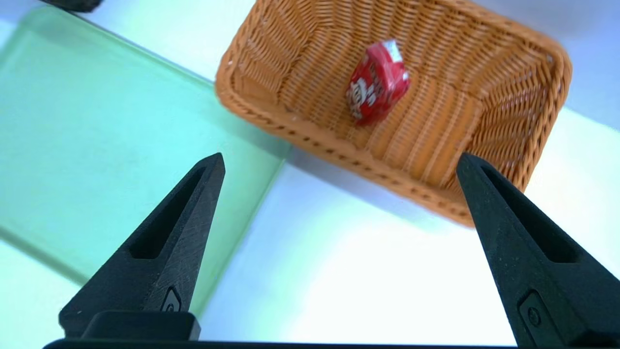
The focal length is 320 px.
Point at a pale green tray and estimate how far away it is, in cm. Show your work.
Position in the image: (115, 119)
Opposite edges: (59, 272), (164, 61)
Size in the image = sqrt((164 - 59)^2 + (272 - 61)^2) = 236 px
Actual size: about 27.3 cm
Distance from the camera = focal length * actual size / size in the image = 320 * 27.3 / 236 = 37.0 cm
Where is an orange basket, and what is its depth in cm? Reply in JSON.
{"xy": [481, 103], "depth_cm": 36.3}
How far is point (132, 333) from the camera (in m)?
0.054
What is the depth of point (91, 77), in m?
0.390
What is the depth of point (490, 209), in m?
0.094
